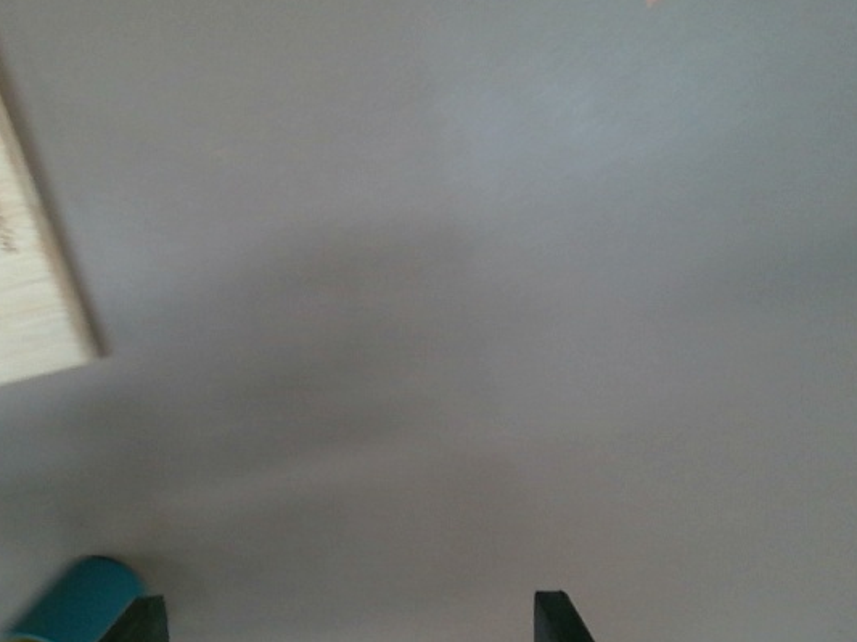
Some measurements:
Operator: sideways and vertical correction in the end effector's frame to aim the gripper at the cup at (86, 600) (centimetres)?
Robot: 21.1 cm to the left, 13.6 cm down.
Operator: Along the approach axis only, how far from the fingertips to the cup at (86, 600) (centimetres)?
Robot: 27.5 cm.
